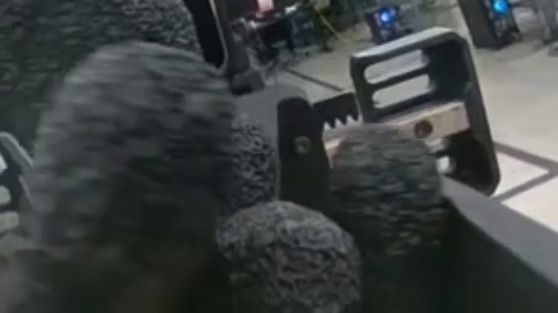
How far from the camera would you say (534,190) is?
295.6 centimetres

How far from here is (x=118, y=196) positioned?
0.068 metres

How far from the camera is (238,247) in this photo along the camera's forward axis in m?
0.080

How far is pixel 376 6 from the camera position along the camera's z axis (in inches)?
227.43

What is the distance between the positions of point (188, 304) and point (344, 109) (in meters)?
0.134

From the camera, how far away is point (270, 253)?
0.081 meters

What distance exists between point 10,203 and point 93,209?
5.61 inches

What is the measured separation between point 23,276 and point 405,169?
59mm

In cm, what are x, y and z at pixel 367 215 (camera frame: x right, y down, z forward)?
(1.3, 0.9, 9.5)

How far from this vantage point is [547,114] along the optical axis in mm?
3702

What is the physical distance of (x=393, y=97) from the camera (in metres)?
0.207

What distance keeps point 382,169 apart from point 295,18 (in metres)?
5.953

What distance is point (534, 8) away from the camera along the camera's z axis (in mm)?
5160

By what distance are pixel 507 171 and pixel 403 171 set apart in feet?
10.973

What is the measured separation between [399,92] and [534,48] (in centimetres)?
529.6

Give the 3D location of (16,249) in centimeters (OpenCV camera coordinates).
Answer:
(-3.0, 1.1, 6.9)

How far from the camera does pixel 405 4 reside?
5740 mm

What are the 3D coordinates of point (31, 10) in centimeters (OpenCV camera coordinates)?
(-3.8, -2.2, 8.8)
